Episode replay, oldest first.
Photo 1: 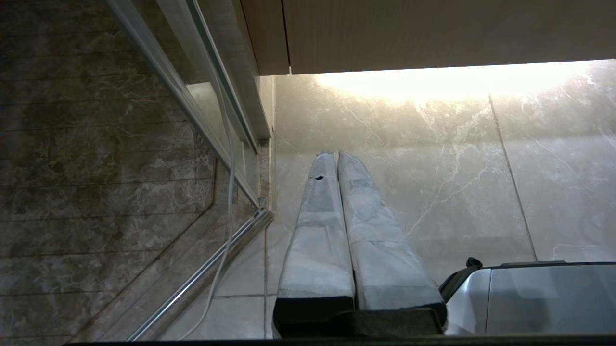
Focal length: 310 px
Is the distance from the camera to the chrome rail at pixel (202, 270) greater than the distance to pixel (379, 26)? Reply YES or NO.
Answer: YES
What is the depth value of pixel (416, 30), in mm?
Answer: approximately 498 mm
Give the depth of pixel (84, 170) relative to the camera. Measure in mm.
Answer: approximately 733 mm
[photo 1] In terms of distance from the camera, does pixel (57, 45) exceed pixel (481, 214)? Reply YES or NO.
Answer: YES
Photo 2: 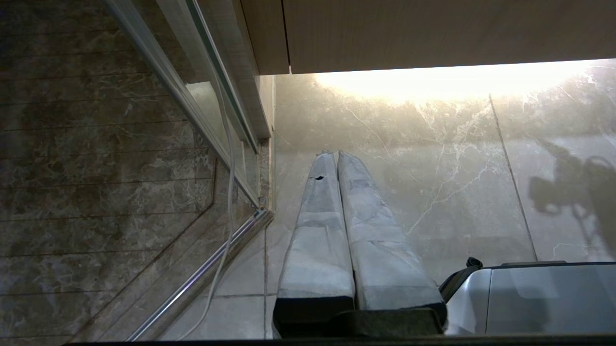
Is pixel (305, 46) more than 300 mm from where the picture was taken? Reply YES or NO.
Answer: YES
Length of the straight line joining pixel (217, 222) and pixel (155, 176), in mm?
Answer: approximately 192 mm
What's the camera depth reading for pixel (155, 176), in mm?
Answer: approximately 721 mm
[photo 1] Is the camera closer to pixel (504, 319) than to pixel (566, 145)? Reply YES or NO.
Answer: YES
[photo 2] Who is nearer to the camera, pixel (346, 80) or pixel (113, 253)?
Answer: pixel (113, 253)
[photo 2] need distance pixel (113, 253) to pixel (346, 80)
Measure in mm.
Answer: approximately 686 mm
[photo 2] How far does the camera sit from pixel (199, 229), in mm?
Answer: approximately 676 mm
